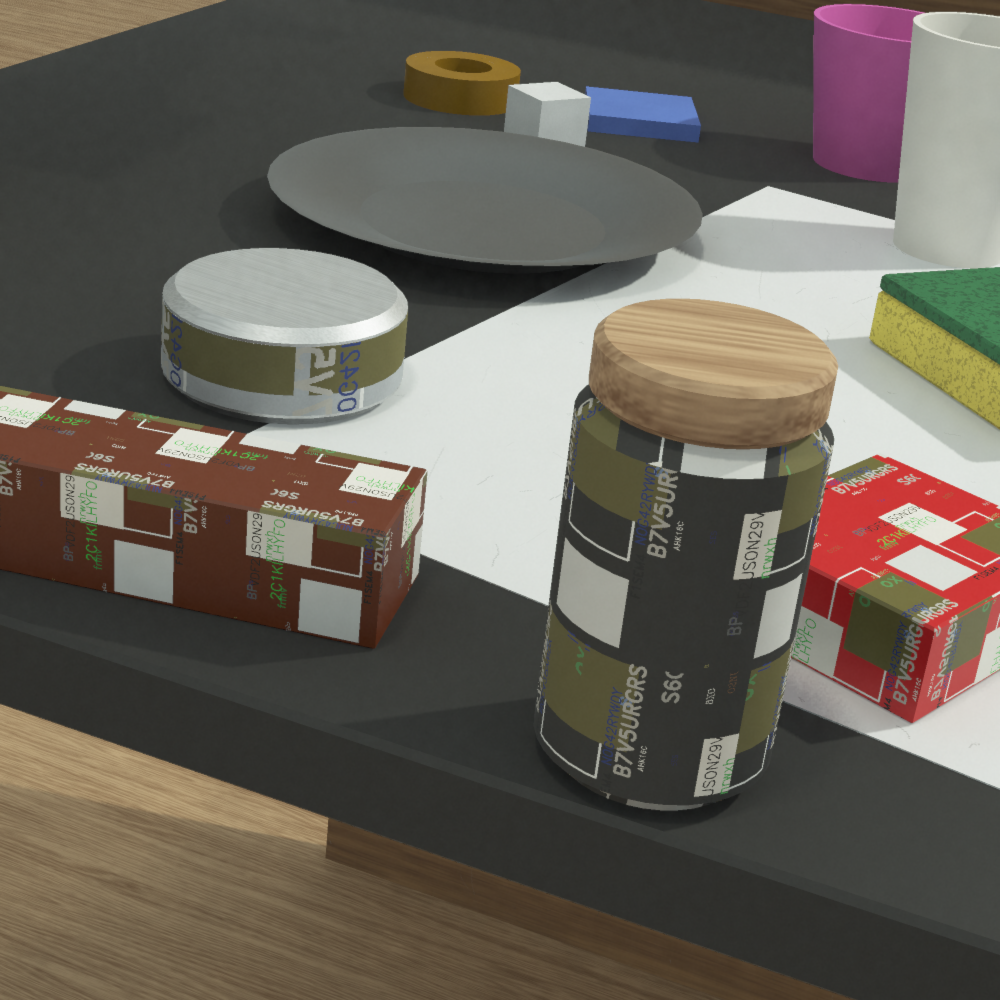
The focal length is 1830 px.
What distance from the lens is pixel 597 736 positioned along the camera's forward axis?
435 mm

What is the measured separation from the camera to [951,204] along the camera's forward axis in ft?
2.71

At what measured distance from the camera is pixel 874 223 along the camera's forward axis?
34.98 inches

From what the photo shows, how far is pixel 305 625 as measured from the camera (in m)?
0.50

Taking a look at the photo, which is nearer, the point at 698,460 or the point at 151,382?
the point at 698,460

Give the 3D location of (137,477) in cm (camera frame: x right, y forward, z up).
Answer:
(-9.8, 49.6, 0.6)

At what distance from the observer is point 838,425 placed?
0.67m

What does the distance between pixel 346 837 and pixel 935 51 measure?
1167 mm

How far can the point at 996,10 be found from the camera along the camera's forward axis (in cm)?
125.9

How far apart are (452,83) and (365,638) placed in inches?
21.78

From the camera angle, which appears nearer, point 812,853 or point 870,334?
point 812,853

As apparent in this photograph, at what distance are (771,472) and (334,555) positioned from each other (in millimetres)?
136

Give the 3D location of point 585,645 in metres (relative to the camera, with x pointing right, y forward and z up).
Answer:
(0.020, 0.428, -0.034)

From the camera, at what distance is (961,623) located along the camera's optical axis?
487 millimetres

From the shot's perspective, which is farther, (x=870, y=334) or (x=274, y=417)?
(x=870, y=334)

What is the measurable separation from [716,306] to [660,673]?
0.09 meters

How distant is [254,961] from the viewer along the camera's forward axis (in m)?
1.67
